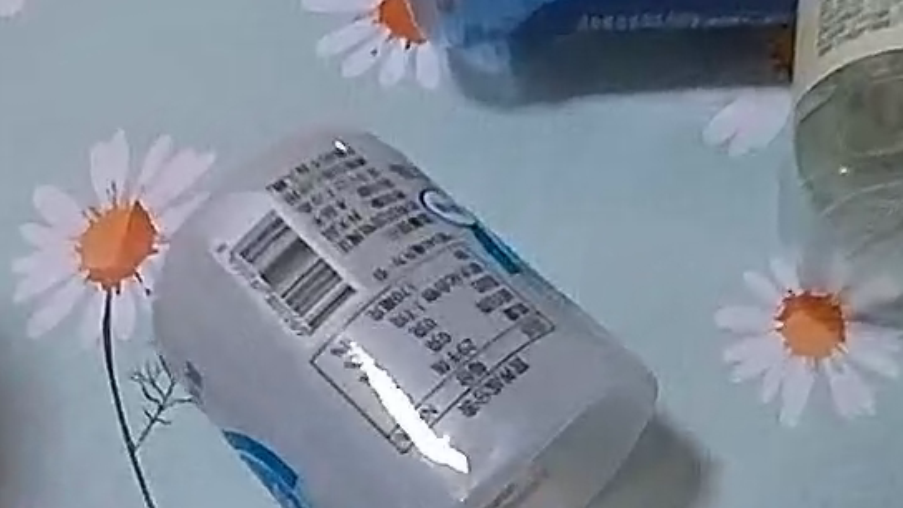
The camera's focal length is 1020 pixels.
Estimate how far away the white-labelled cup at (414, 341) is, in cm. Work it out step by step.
Physical size ≈ 5.5 cm
Edges: (277, 498), (502, 243)
Size in pixels = √((502 - 277)² + (498 - 243)²) = 340 px
Distance = focal length · physical size / size in pixels = 1020 · 5.5 / 340 = 16.5 cm
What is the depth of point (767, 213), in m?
0.21
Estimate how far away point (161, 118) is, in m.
0.26
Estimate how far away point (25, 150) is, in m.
0.26
